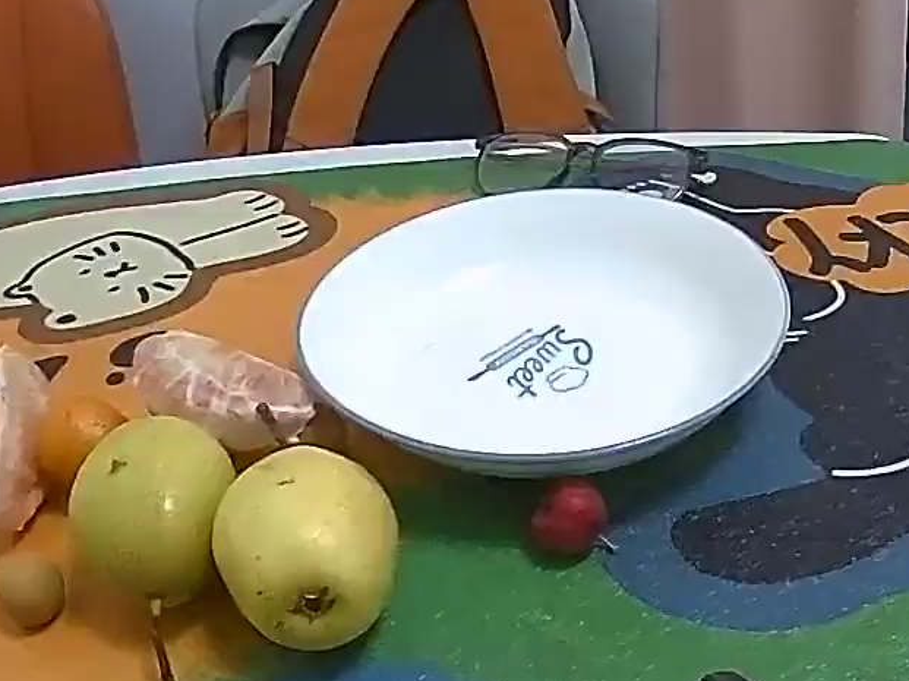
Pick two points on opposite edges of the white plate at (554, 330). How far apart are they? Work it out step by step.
Physical size ~ 20.1 cm
Opposite edges: (299, 331), (785, 331)
Size in pixels = 785 - 299 = 486 px
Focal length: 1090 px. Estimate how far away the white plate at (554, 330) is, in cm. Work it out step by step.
Distance = focal length * physical size / size in pixels = 1090 * 20.1 / 486 = 45.1 cm
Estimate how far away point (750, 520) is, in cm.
37.6
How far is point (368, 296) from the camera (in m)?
0.498
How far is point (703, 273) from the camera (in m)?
0.467
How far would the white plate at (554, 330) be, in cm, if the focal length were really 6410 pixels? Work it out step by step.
Distance = focal length * physical size / size in pixels = 6410 * 20.1 / 486 = 265.1 cm
